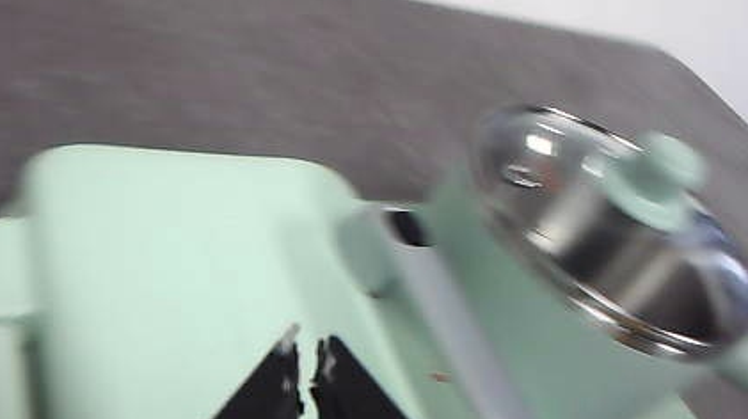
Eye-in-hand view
the steamer at (562, 313) forward separation from the fingertips along the gripper's axis (cm): 19.1
required lateral move for the steamer at (562, 313): right
